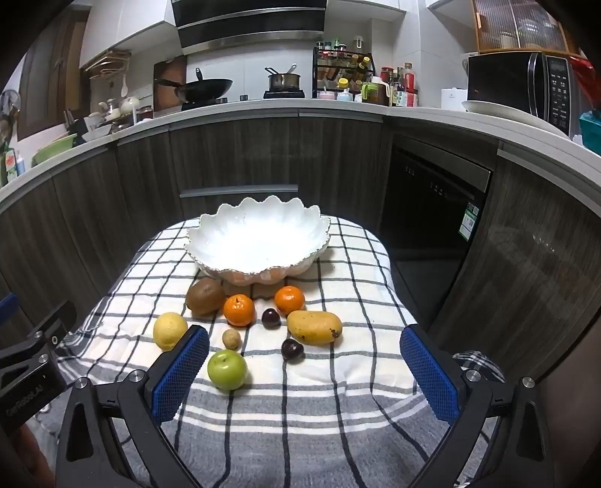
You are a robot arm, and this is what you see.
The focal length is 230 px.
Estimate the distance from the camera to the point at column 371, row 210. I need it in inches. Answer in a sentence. Along the camera's viewing axis, the point at column 371, row 210 is 42.2 inches out.
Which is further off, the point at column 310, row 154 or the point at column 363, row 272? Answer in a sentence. Of the pair the point at column 310, row 154 and the point at column 363, row 272, the one farther out is the point at column 310, row 154.
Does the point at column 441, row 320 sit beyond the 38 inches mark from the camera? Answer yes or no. no
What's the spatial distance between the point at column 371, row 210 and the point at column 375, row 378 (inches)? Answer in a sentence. distance from the point at column 371, row 210 to the point at column 375, row 378 is roughly 36.8 inches
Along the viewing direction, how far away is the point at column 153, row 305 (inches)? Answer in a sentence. Looking through the camera, the point at column 153, row 305 is about 13.5 inches away.
